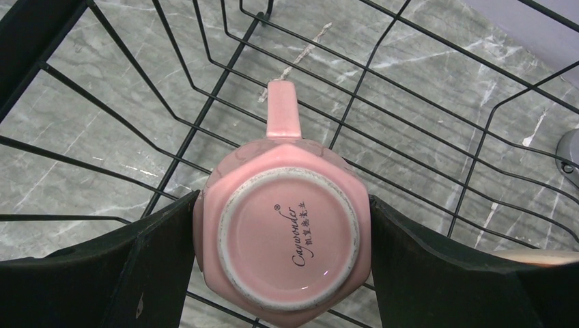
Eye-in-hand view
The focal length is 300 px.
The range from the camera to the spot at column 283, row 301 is 9.7 centimetres.
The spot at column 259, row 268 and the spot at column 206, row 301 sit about 14.4 centimetres from each other.
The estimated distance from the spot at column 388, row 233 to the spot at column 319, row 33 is 22.0 centimetres.
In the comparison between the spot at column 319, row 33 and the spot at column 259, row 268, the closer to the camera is the spot at column 259, row 268.
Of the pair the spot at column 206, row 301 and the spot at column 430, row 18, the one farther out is the spot at column 430, row 18.
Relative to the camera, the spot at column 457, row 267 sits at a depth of 6.1 centimetres.
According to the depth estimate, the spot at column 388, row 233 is 10.8 centimetres from the camera.
